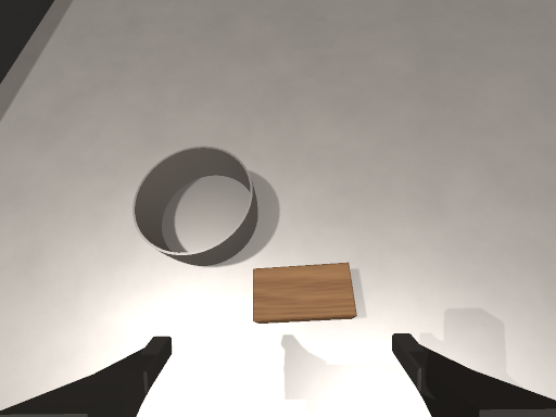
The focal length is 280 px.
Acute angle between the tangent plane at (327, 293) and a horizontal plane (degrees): 0
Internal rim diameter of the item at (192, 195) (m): 0.106
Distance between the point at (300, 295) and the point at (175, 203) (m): 0.169
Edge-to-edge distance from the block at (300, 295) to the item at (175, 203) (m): 0.028
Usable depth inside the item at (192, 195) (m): 0.046
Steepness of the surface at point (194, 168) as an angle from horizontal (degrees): 85
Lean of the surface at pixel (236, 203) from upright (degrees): 90
